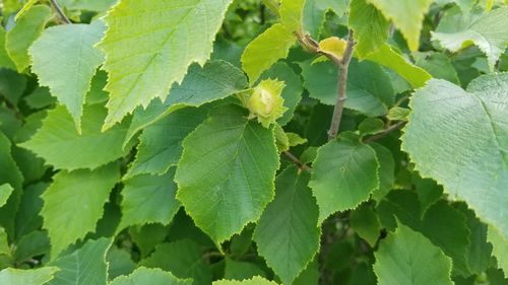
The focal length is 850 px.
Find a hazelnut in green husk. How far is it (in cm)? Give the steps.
Location: (266, 101)
Edges: (261, 124), (272, 79)
Apparent size = √((272 - 261)² + (124 - 79)²) = 46 px
True size ≈ 2.7 cm
Distance = focal length · true size / apparent size = 850 · 2.7 / 46 = 49.9 cm
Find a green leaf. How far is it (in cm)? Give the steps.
Location: (227, 172)
Edges: (213, 239), (239, 108)
Apparent size = √((239 - 213)² + (239 - 108)²) = 134 px
True size ≈ 8.0 cm
Distance = focal length · true size / apparent size = 850 · 8.0 / 134 = 50.7 cm
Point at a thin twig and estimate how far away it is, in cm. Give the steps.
Location: (341, 88)
Edges: (332, 139), (352, 30)
Apparent size = √((352 - 332)² + (139 - 30)²) = 111 px
True size ≈ 6.8 cm
Distance = focal length · true size / apparent size = 850 · 6.8 / 111 = 52.1 cm
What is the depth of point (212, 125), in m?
0.513
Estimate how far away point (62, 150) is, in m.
0.635
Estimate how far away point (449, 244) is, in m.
0.593
